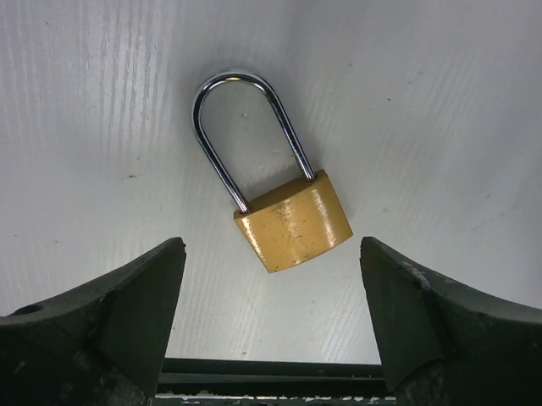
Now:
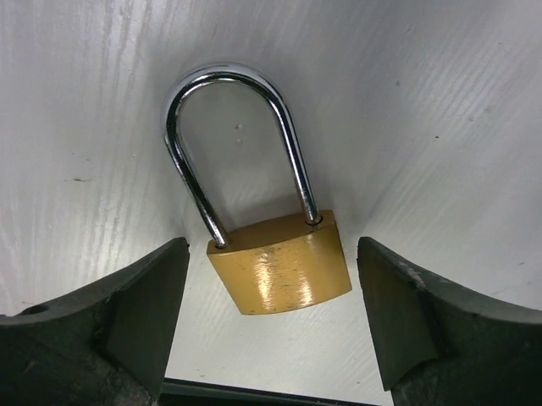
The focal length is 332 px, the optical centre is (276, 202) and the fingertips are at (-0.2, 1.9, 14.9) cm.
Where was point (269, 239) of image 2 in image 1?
[280, 197]
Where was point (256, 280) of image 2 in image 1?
[275, 235]
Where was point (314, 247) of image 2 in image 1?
[315, 198]
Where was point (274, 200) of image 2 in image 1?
[279, 169]
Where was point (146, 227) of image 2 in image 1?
[184, 208]
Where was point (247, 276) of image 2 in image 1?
[268, 232]
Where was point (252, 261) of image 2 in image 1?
[270, 218]
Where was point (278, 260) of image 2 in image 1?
[289, 213]
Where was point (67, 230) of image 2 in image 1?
[124, 221]
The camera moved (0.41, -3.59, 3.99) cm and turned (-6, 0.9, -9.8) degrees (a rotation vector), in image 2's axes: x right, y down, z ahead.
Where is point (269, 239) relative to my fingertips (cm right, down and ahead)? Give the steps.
Same point in image 1: (280, 197)
Lens distortion: small
Corrected for the turn = (280, 197) rotated by (6, -0.9, 9.8) degrees = (279, 163)
Disparity in y = 163 - 239 = -76 px
Pixels from centre = 163 - 202 = -39 px
Depth = (focal length * move down - pixels from centre * move ahead) / disparity = (332 * (-3.59) - (-39) * 3.99) / (-76) = (-1191.88 - (-155.61)) / (-76) = -1036.27 / (-76) = 13.6 cm
Right of the camera = (x - centre x) * depth / focal length = (269 - 276) * 13.6 / 332 = -0.3 cm
Down from the camera = (y - centre y) * depth / focal length = (239 - 202) * 13.6 / 332 = 1.5 cm
Offset = (right, down, depth) - fingertips = (-0.3, 1.5, 13.6) - (-0.2, 1.9, 14.9) = (-0.1, -0.4, -1.3) cm
Between the fingers? maybe
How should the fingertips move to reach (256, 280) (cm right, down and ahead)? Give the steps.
Same point in image 1: (275, 235)
Lens distortion: small
Corrected for the turn = (275, 235) rotated by (6, -0.9, 9.8) degrees = (267, 199)
Disparity in y = 199 - 280 = -81 px
Pixels from centre = 199 - 202 = -3 px
Depth = (focal length * move down - pixels from centre * move ahead) / disparity = (332 * (-3.59) - (-3) * 3.99) / (-81) = (-1191.88 - (-11.97)) / (-81) = -1179.91 / (-81) = 14.6 cm
Right of the camera = (x - centre x) * depth / focal length = (256 - 276) * 14.6 / 332 = -0.9 cm
Down from the camera = (y - centre y) * depth / focal length = (280 - 202) * 14.6 / 332 = 3.4 cm
Offset = (right, down, depth) - fingertips = (-0.9, 3.4, 14.6) - (-0.2, 1.9, 14.9) = (-0.7, 1.5, -0.3) cm
Between the fingers? yes
